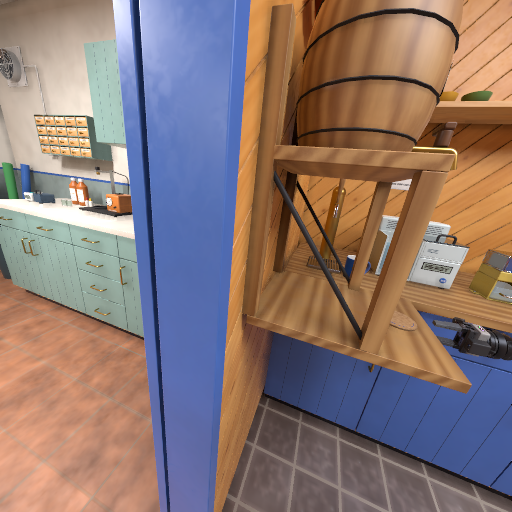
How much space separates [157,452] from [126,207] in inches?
64.33

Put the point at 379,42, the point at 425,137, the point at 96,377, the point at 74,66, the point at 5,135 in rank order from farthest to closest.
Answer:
1. the point at 5,135
2. the point at 74,66
3. the point at 96,377
4. the point at 425,137
5. the point at 379,42

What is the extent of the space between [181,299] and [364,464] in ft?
4.414

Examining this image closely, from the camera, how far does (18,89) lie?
1.983m

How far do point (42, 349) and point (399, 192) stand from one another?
258.8 cm

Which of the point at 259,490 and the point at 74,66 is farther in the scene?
the point at 74,66

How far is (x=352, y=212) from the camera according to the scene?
1.309m

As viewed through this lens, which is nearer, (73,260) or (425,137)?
(425,137)

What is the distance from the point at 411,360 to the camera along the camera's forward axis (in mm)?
418

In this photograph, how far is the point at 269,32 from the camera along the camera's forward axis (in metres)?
0.331

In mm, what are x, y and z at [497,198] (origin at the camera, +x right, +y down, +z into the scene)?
(1273, -303, 1065)

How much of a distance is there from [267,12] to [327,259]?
94.1 cm

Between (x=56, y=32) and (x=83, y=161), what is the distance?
3.190ft

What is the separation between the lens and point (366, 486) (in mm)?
933

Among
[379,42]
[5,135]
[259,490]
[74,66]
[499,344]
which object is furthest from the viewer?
[5,135]

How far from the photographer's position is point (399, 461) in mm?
1036

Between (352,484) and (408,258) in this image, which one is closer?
(408,258)

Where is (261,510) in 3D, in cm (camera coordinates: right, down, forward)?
(2.3, 104.5, 82.9)

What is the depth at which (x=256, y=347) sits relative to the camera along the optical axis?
0.796m

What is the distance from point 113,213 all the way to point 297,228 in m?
1.421

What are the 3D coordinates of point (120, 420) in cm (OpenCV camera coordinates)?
(-72.0, 87.5, 107.4)

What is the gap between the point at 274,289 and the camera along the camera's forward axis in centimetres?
64.4

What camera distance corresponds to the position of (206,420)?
16.95 inches
